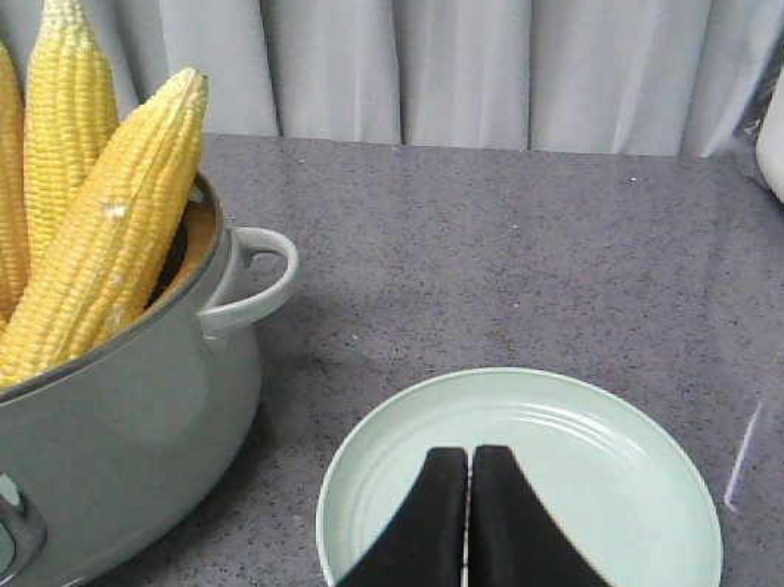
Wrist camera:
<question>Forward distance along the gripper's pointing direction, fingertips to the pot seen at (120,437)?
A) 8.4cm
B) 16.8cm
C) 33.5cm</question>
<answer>B</answer>
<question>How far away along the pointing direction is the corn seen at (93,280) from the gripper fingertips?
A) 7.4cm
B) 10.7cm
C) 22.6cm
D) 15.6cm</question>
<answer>C</answer>
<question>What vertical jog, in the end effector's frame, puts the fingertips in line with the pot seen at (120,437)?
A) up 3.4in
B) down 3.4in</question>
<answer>B</answer>
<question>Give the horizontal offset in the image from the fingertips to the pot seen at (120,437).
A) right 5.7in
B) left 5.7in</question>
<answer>B</answer>
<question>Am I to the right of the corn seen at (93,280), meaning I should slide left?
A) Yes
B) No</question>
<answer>A</answer>
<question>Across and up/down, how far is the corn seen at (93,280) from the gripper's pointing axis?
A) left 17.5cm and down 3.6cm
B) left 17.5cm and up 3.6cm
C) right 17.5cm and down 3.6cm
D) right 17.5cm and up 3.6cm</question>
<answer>A</answer>
